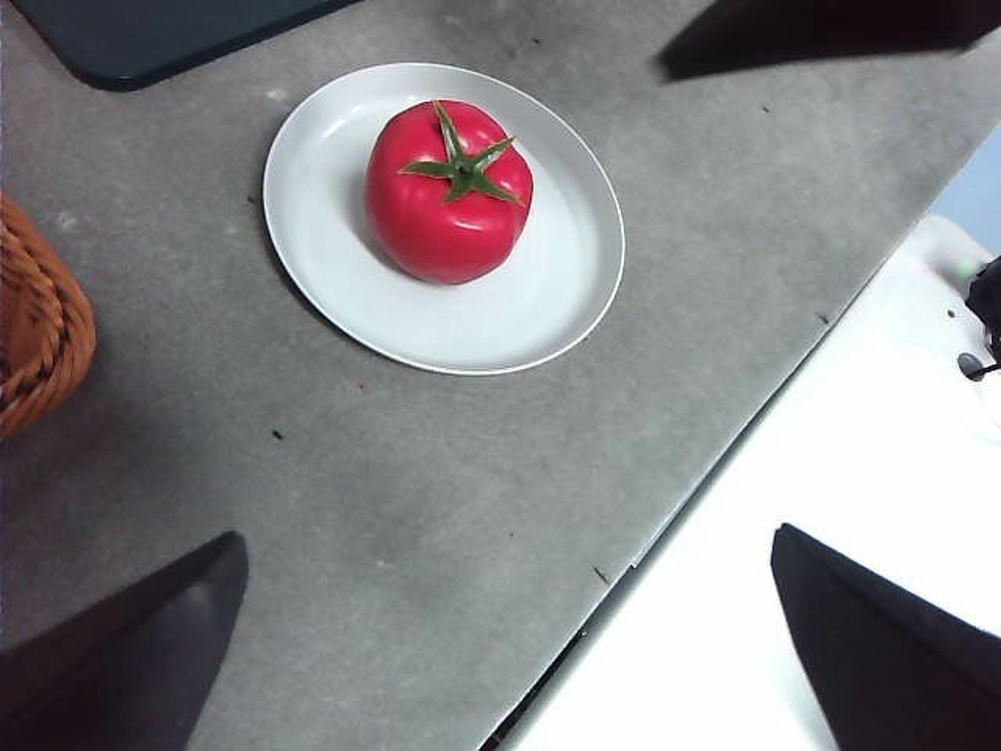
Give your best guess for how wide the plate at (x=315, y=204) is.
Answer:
18.8 cm
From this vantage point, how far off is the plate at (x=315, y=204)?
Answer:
35.7 cm
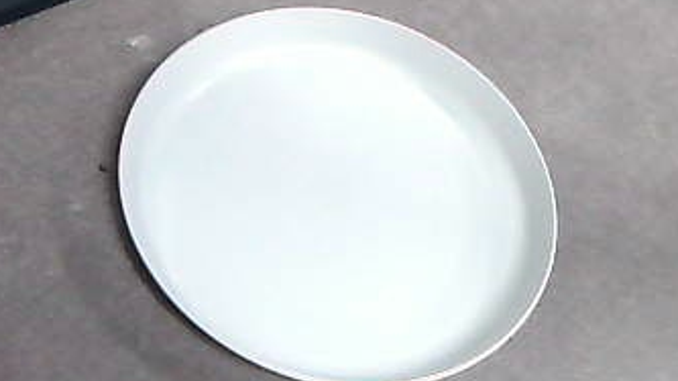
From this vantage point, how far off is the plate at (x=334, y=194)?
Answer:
40.3 cm
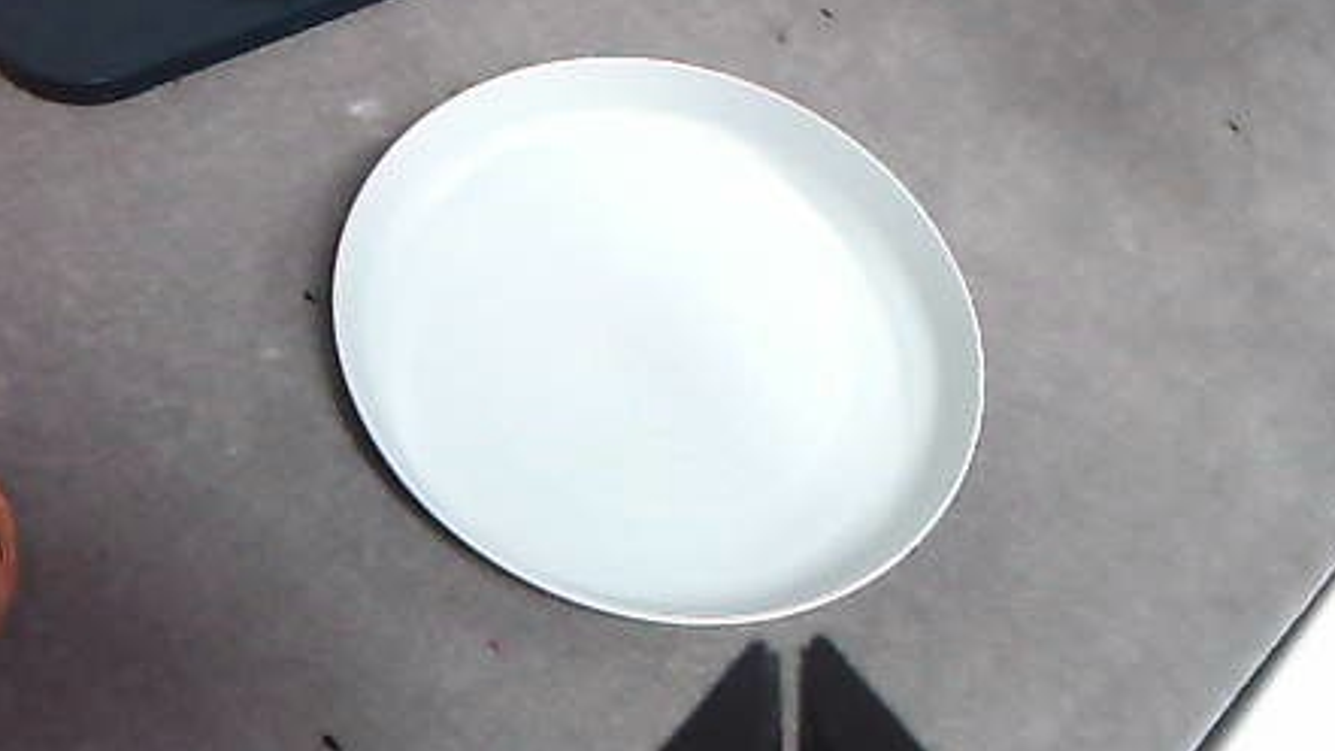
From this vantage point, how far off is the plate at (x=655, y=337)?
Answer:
40.2 cm
